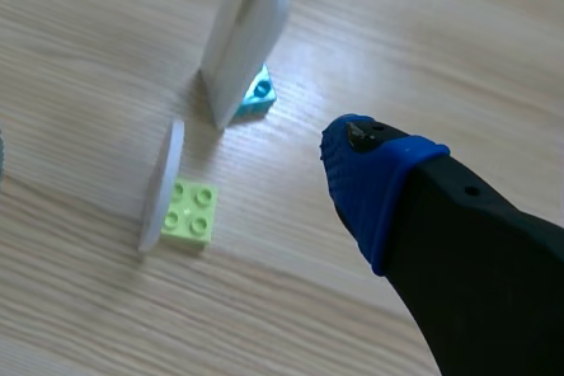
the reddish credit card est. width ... not visible
